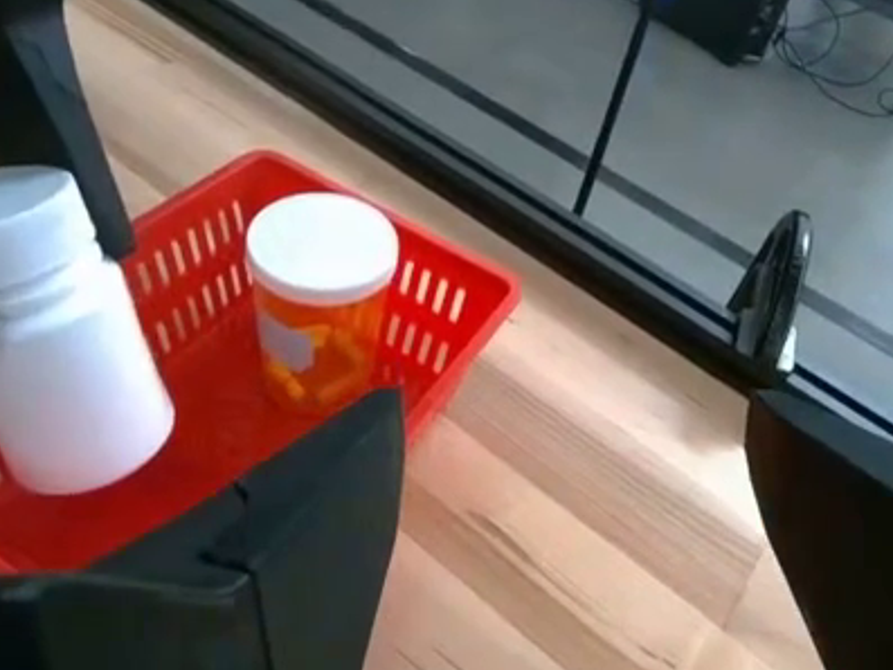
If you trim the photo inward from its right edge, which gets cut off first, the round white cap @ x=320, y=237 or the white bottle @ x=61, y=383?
the round white cap
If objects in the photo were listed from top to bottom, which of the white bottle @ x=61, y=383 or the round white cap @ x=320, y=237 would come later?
the white bottle
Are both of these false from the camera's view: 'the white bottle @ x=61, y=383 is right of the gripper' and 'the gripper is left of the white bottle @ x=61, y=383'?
yes
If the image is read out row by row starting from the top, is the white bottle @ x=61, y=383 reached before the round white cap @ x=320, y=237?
no
